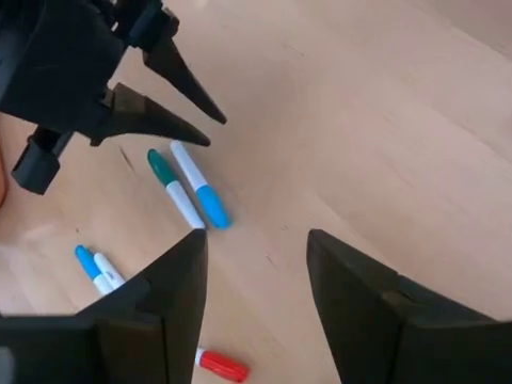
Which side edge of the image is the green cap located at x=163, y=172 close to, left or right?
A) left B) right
A

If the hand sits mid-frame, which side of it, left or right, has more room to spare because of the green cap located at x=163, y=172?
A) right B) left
A

